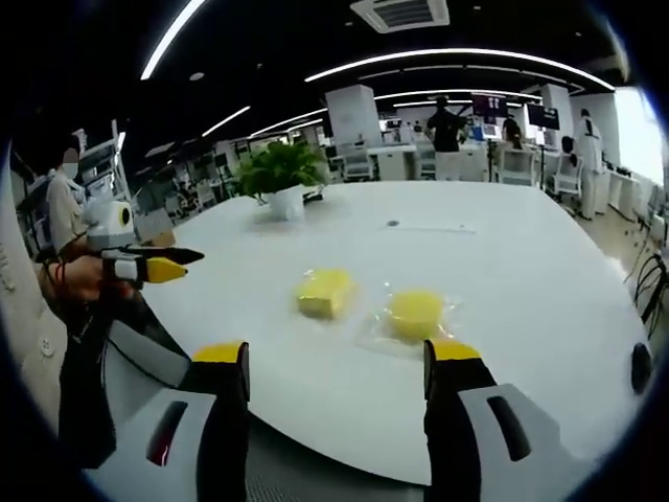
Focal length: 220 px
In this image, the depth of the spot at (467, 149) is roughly 241 cm.
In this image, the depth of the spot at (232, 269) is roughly 60 cm.
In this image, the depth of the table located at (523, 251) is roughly 39 cm.
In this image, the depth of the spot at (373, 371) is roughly 26 cm.
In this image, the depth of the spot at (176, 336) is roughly 37 cm.
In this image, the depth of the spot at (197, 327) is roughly 39 cm.
